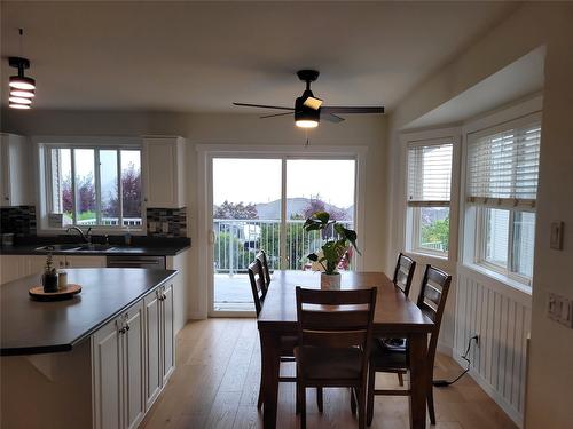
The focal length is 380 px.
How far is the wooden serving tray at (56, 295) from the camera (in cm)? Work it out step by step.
Edge pixels: (29, 295), (81, 290)
Actual size ≈ 29.5 cm
Apparent size = √((81 − 29)² + (295 − 290)²) = 52 px
Depth = focal length × actual size ÷ apparent size = 380 × 29.5 ÷ 52 = 215.6 cm
